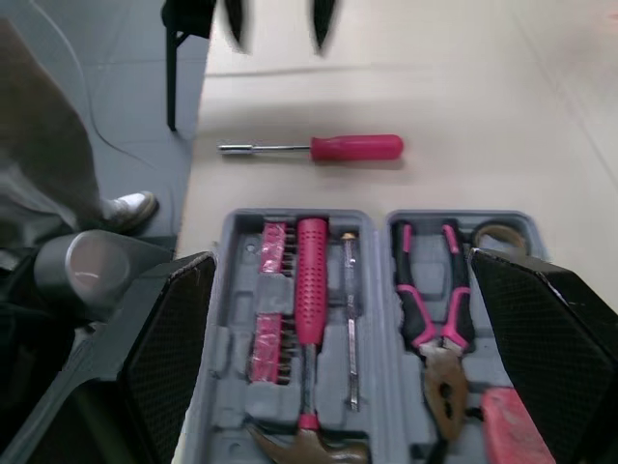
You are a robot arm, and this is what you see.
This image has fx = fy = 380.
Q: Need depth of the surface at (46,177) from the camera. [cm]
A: 79.2
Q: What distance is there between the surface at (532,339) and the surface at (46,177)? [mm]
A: 947
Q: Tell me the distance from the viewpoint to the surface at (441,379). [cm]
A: 23.8
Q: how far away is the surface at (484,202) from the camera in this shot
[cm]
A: 32.5
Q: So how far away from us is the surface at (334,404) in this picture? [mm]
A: 235
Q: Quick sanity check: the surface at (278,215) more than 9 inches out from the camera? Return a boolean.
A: true
